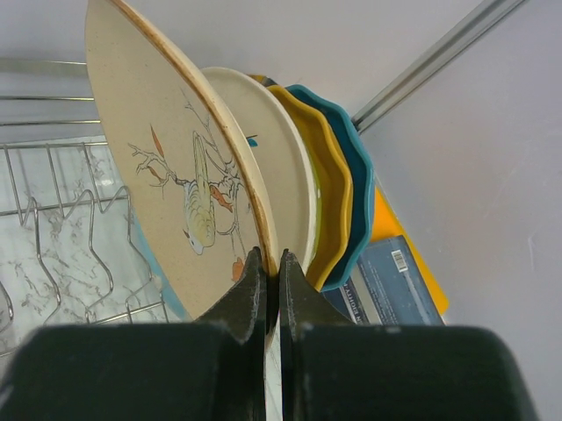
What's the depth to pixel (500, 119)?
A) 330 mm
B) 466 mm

B

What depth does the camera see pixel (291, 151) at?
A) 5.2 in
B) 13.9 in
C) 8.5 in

C

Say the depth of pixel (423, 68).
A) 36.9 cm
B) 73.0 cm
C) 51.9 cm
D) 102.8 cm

C

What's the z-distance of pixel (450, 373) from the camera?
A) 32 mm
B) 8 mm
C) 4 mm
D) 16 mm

A

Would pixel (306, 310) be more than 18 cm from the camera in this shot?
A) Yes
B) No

B

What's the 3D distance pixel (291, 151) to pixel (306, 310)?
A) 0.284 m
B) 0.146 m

B

